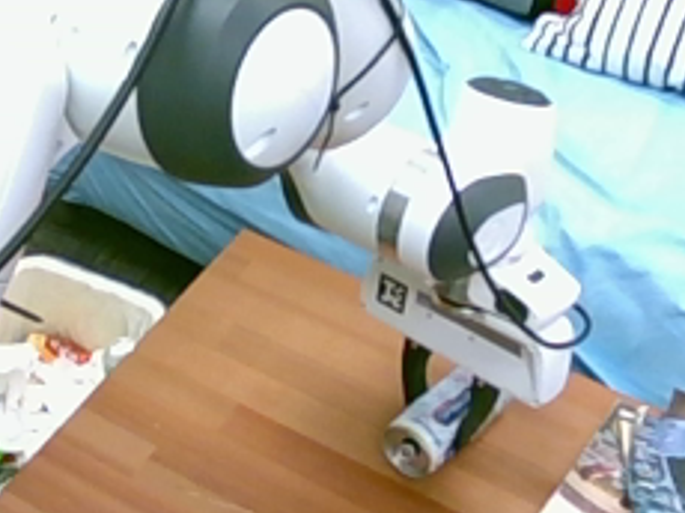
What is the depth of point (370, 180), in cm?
87.6
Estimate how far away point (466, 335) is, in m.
1.016
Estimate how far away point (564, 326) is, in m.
0.965
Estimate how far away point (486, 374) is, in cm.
101.6
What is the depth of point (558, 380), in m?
0.978
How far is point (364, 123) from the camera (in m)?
0.665
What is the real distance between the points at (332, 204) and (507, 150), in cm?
13.4
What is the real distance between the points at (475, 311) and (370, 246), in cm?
14.7
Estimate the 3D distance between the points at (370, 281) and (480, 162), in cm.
23.6
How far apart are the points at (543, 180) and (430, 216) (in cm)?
13.3
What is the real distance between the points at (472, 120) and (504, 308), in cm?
16.2
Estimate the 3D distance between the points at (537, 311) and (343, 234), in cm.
16.8
